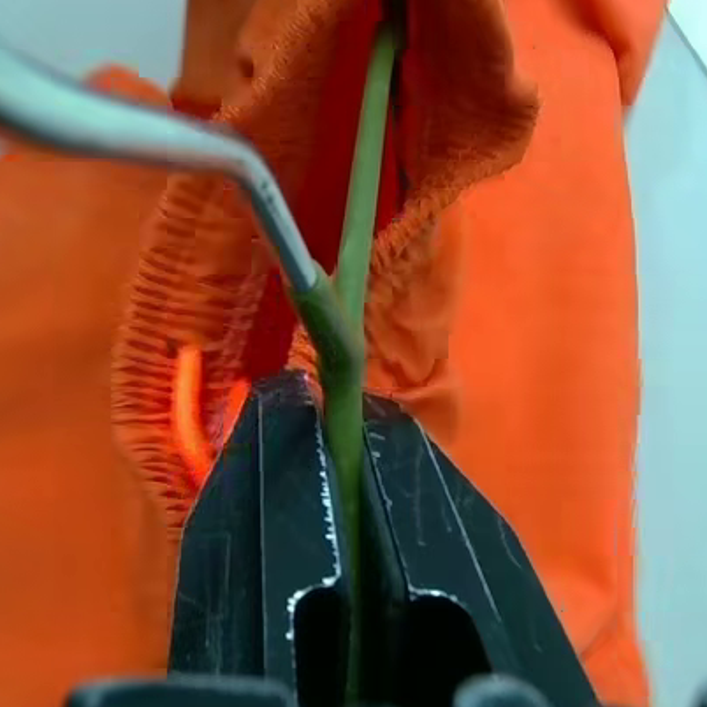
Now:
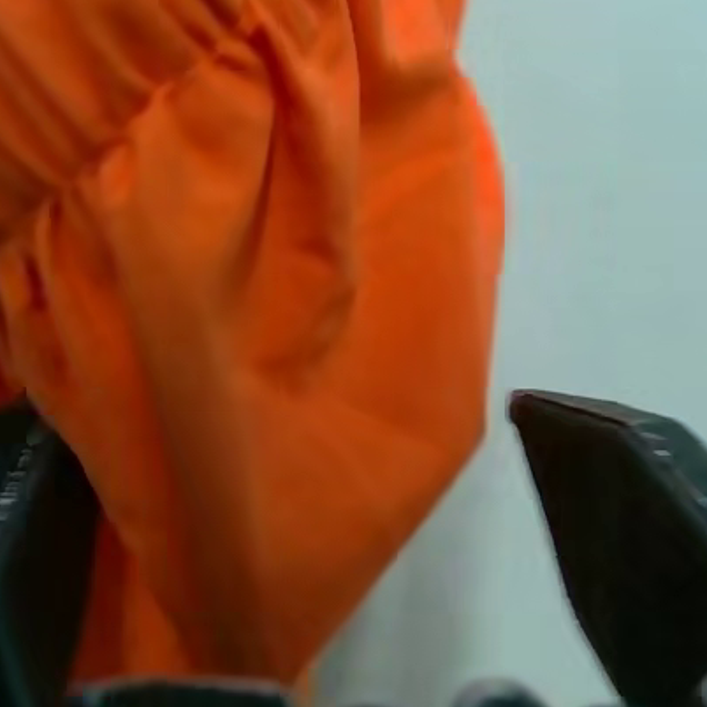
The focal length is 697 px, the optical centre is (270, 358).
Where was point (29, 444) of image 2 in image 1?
on the gripper
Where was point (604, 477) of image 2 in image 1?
on the gripper
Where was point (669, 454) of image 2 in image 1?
on the gripper
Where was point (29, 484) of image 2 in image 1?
on the gripper
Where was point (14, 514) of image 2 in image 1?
on the gripper
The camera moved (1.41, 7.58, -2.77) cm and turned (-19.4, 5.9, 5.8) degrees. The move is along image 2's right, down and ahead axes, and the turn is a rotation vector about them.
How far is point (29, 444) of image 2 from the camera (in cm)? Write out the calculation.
Same point in image 1: it moves with the camera, so can't triangulate
Estimated depth ≈ 7.1 cm
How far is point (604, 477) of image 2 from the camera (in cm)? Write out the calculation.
Same point in image 1: it moves with the camera, so can't triangulate
Estimated depth ≈ 7.8 cm
